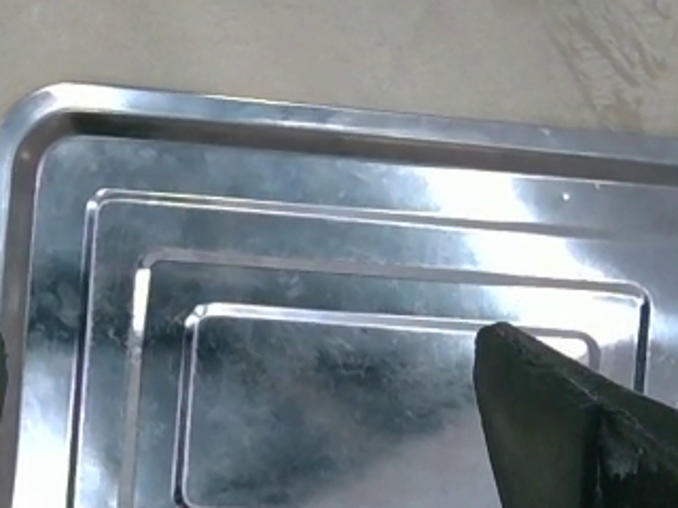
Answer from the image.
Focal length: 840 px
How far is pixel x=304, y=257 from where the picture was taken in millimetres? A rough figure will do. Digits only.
350

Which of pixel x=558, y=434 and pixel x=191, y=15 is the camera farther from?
pixel x=191, y=15

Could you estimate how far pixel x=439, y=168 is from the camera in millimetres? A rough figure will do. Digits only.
360

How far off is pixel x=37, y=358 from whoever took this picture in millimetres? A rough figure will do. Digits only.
330

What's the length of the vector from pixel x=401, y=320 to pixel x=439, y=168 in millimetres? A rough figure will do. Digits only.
67

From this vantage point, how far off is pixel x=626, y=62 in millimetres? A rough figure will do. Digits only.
377

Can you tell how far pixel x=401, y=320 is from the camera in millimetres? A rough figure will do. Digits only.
359

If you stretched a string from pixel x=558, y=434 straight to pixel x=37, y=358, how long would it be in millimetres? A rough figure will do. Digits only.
265

